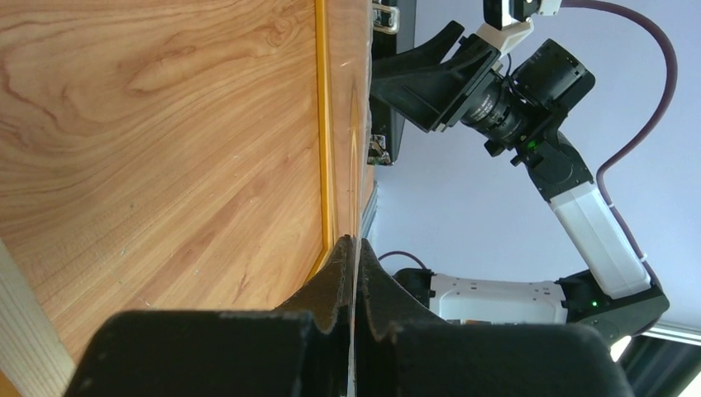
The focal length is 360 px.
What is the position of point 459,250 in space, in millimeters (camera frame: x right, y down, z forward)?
(259, 122, 904)

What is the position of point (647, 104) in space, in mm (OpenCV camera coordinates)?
(519, -174, 630)

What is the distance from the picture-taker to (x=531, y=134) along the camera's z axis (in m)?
0.382

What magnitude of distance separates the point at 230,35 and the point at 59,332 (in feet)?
0.546

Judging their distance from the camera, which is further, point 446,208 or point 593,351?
point 446,208

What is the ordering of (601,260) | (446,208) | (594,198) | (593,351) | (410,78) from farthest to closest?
1. (446,208)
2. (601,260)
3. (594,198)
4. (410,78)
5. (593,351)

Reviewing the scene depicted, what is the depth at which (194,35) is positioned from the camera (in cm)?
17.6

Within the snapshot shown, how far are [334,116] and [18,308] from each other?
32.3cm

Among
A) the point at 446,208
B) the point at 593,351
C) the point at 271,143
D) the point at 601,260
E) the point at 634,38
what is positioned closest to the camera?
the point at 593,351

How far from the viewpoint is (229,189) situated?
227 millimetres

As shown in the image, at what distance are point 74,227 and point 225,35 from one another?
0.128m

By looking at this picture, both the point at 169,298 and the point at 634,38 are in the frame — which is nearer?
the point at 169,298

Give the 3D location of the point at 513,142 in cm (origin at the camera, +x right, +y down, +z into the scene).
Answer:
(17.7, -6.7, 40.3)

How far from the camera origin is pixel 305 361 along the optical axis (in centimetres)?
3.2

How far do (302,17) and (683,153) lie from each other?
0.752 metres

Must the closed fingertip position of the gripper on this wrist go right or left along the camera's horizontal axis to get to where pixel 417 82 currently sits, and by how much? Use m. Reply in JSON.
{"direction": "right", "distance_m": 0.060}

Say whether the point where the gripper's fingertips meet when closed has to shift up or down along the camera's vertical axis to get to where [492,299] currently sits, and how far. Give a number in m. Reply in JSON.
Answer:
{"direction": "down", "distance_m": 0.127}

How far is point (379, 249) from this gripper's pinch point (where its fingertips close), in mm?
828

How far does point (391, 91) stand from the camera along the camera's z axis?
355 millimetres

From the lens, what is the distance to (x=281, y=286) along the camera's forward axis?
33.8cm

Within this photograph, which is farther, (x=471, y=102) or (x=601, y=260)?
(x=601, y=260)

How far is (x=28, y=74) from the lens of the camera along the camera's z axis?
0.108 m

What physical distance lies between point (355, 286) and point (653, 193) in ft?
2.830

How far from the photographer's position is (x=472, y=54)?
328mm

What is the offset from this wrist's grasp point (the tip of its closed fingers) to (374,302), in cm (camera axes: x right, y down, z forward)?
(0.5, 0.6, -6.8)

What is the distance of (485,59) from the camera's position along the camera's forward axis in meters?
0.326

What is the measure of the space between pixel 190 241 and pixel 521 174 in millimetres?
720
